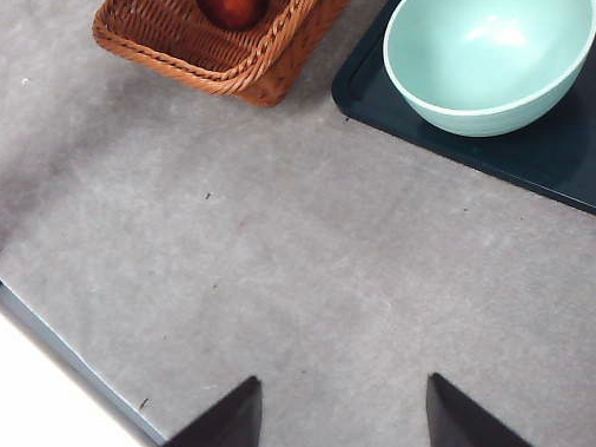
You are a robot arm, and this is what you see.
Measured against the claw, the basket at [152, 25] lies left.
From the fingertips, the distance to the teal bowl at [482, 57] comes to 31.0 cm.
Moving straight along its axis, the tool tip reaches the level of the basket after 40.2 cm.
